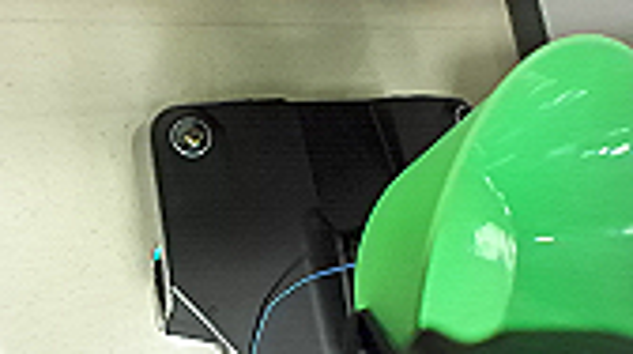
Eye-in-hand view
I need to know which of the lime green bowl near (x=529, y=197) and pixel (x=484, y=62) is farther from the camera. pixel (x=484, y=62)
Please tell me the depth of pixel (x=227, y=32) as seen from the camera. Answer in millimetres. 832
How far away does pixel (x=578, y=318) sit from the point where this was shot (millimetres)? 174
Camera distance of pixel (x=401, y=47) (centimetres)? 106.5
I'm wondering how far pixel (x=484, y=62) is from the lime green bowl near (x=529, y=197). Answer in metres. 1.229
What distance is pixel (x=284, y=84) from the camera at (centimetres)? 87.6
